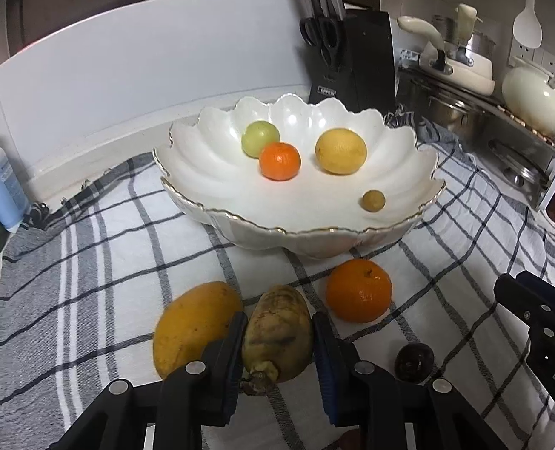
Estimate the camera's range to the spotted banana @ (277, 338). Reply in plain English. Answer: The spotted banana @ (277, 338) has a depth from the camera of 0.088 meters.
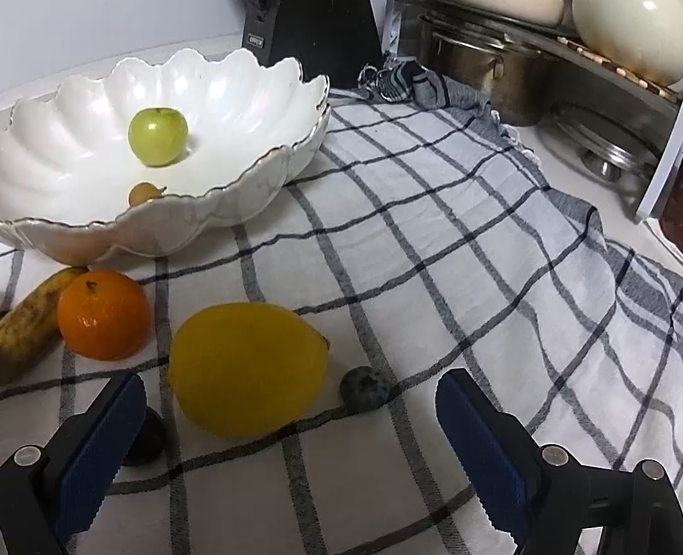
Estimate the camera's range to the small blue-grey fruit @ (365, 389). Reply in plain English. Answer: The small blue-grey fruit @ (365, 389) has a depth from the camera of 0.170 meters.
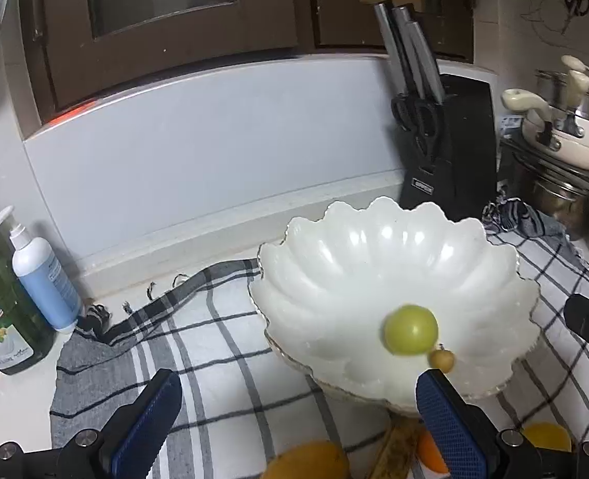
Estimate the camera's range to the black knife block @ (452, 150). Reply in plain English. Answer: The black knife block @ (452, 150) has a depth from the camera of 0.368 meters.
